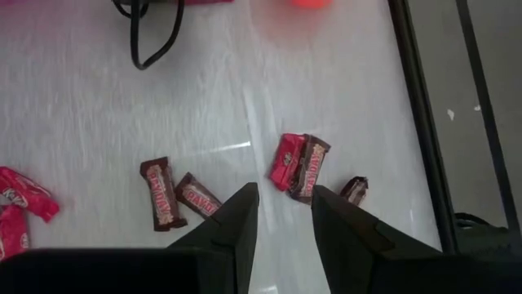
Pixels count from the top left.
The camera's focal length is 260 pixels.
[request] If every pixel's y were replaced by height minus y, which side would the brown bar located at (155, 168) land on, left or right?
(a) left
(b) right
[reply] (a)
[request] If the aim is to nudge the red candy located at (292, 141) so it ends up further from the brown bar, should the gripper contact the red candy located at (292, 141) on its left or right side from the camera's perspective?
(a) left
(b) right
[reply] (a)
